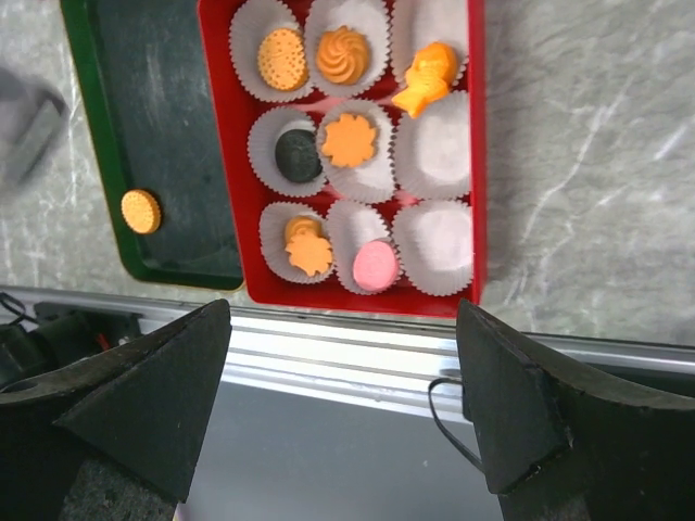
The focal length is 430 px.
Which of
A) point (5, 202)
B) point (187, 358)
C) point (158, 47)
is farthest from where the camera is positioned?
point (5, 202)

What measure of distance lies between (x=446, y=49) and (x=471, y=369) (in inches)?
9.75

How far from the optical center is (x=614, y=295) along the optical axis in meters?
0.322

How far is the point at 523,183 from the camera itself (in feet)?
1.060

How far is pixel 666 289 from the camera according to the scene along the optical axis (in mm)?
308

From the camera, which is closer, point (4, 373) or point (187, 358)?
point (187, 358)

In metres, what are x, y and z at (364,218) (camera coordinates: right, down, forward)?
(0.007, -0.034, 0.372)

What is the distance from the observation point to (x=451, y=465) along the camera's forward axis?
0.423m

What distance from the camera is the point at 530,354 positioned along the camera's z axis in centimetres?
9.4

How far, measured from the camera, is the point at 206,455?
0.568m

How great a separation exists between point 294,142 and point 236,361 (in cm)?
27.0

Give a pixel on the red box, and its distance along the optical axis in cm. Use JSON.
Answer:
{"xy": [477, 163], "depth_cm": 29.0}

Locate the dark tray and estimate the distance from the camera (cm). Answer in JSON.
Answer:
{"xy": [175, 98], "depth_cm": 41.7}

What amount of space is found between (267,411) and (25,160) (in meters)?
0.440

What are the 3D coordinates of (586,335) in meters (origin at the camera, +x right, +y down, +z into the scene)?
(0.185, 0.062, 0.339)

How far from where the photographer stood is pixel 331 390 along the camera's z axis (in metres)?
0.453

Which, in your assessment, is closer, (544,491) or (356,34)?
(544,491)

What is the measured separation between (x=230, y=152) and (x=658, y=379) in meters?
0.380

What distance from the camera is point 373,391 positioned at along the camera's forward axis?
0.432 metres
